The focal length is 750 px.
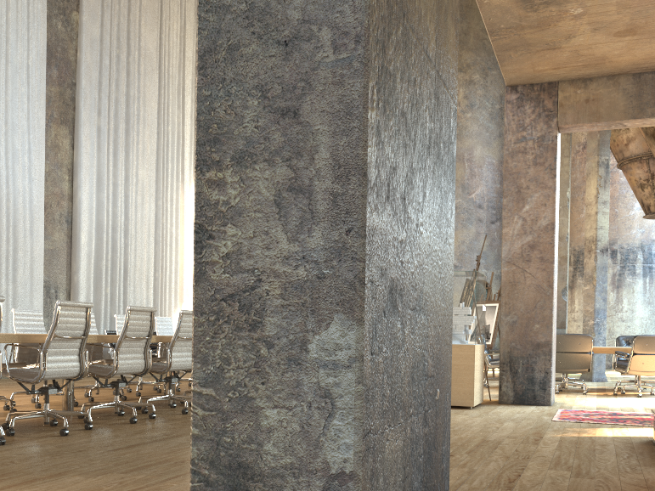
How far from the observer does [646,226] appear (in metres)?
21.3

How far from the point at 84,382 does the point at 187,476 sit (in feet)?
26.5

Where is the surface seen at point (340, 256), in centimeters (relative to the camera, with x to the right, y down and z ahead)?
(3, 3, 173)

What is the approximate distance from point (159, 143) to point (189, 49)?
2.77 metres

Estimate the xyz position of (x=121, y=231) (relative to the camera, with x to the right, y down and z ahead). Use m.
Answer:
(-4.12, -0.27, 15.05)

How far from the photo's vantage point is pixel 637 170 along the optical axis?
1726 cm

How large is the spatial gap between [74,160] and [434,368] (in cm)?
1276

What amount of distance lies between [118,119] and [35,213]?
10.5ft

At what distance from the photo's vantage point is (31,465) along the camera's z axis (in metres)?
4.18

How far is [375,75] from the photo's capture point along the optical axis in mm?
1810

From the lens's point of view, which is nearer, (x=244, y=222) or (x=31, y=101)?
(x=244, y=222)

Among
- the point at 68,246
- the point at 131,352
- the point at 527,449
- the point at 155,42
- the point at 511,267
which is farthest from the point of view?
the point at 155,42

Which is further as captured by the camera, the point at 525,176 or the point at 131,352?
the point at 525,176

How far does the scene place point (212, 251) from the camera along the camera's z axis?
184cm

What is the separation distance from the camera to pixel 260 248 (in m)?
1.80

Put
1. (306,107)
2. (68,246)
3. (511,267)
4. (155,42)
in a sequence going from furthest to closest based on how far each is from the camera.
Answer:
1. (155,42)
2. (68,246)
3. (511,267)
4. (306,107)

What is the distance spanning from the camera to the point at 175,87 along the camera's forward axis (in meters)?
17.2

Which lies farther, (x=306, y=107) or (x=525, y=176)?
(x=525, y=176)

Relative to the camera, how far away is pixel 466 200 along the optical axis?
23.4 m

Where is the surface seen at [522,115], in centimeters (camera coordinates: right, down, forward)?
(234, -154, 933)

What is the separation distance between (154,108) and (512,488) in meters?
14.0

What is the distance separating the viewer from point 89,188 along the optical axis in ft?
46.4

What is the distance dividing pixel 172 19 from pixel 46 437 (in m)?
13.5
